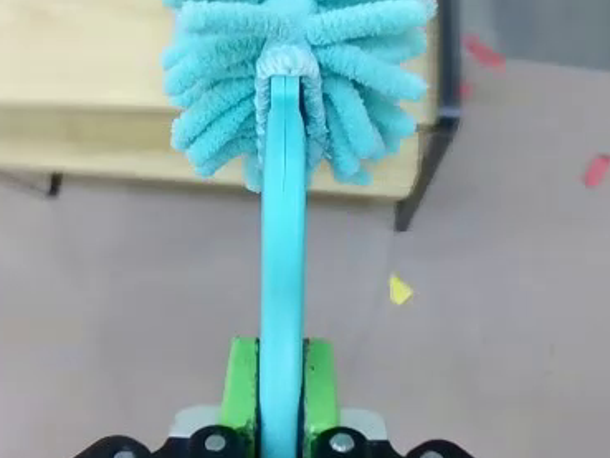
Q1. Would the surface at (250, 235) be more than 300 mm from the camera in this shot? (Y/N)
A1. Y

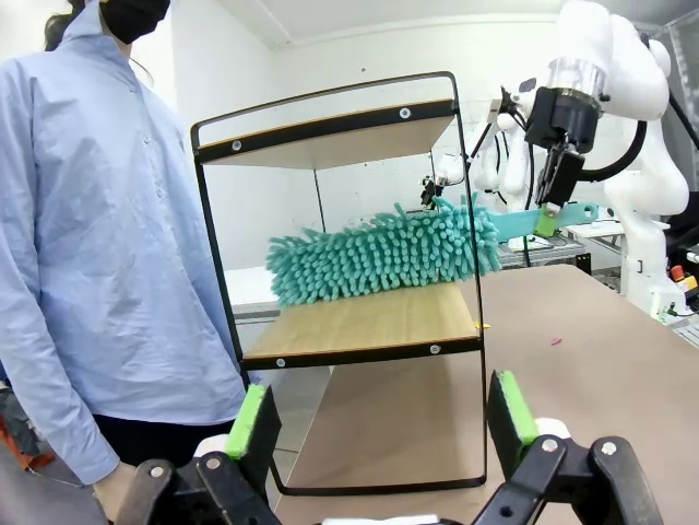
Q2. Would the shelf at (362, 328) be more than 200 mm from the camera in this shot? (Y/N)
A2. Y

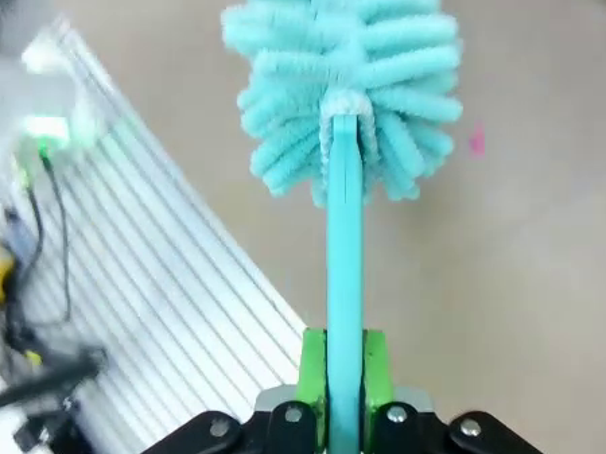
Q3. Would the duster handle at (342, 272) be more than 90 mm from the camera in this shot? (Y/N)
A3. Y

